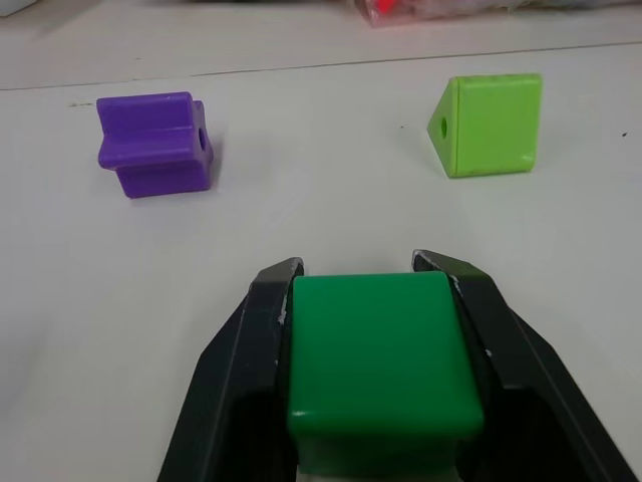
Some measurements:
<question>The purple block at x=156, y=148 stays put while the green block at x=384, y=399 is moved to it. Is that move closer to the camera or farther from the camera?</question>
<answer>Farther.</answer>
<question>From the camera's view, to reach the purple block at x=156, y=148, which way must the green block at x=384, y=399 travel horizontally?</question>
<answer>Left.</answer>
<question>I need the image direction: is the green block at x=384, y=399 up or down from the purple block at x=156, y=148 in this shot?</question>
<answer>Down.</answer>
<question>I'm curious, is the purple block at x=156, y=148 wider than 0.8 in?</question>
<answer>Yes.</answer>
